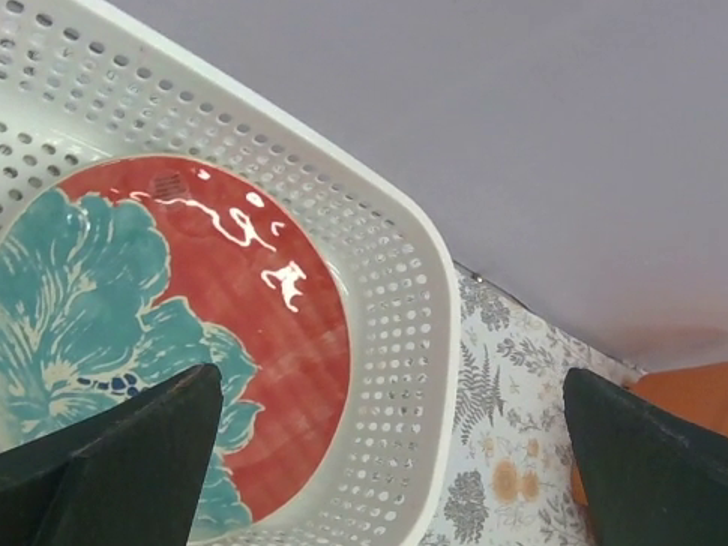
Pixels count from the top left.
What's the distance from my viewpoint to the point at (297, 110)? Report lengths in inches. approximately 15.8 inches
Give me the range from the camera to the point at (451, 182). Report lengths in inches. approximately 18.0 inches
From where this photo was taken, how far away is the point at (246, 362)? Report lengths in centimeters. approximately 36.5 centimeters
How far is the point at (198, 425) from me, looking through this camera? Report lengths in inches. approximately 5.3 inches
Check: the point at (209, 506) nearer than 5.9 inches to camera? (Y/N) N
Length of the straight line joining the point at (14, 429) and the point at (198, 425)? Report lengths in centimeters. approximately 18.1 centimeters
